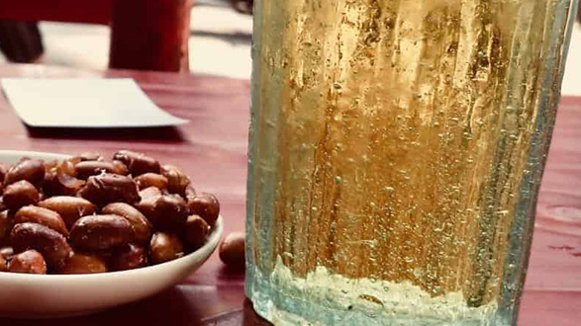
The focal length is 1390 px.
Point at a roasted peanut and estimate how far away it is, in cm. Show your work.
Position in the image: (42, 243)
Endpoints: (13, 229), (69, 257)
Apparent size = sqrt((69 - 13)^2 + (257 - 229)^2) = 63 px
Real size ≈ 1.8 cm
Depth = focal length * real size / apparent size = 1390 * 1.8 / 63 = 39.7 cm
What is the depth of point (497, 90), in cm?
38.6
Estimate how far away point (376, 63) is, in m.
0.39
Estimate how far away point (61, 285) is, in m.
0.38
